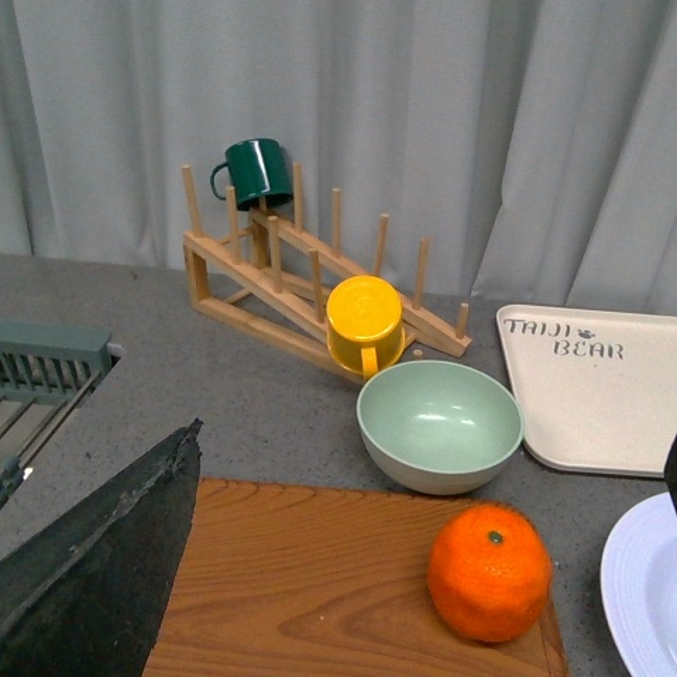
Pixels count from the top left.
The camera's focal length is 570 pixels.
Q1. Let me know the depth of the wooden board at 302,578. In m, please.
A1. approx. 0.384 m

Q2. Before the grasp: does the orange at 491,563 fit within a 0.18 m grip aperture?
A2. yep

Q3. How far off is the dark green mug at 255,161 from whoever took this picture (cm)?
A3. approx. 66.1 cm

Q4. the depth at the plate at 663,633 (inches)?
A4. approx. 14.2 in

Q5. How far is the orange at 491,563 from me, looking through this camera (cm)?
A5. approx. 32.5 cm

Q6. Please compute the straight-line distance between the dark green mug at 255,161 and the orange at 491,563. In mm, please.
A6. approx. 524 mm

